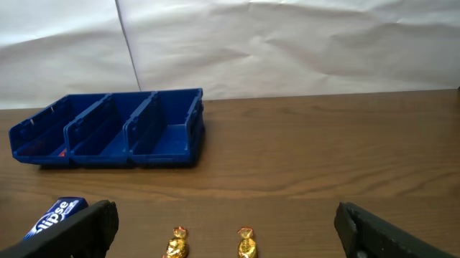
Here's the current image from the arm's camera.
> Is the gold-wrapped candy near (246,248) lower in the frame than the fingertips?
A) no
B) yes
B
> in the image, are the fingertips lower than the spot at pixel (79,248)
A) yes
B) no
B
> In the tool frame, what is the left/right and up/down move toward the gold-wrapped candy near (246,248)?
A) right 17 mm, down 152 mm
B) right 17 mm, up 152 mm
A
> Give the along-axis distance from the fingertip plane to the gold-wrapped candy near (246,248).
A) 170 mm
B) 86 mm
B
